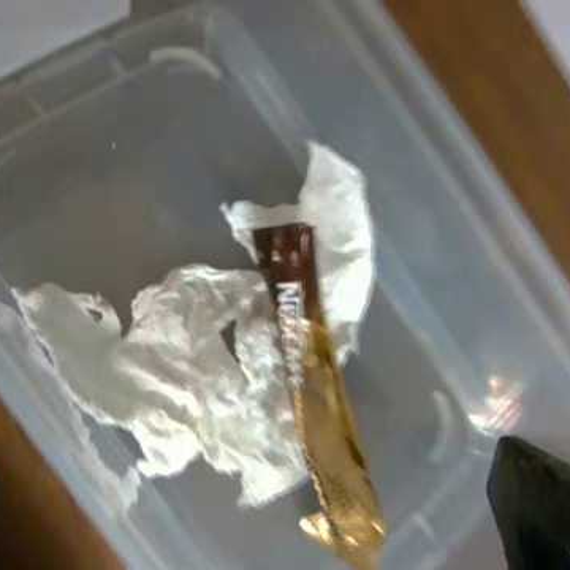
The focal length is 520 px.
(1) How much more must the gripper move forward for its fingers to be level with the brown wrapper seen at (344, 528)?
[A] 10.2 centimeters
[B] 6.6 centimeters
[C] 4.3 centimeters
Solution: A
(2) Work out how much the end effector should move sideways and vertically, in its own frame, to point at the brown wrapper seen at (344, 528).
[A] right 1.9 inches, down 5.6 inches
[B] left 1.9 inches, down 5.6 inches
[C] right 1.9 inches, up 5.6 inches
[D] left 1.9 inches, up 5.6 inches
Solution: A
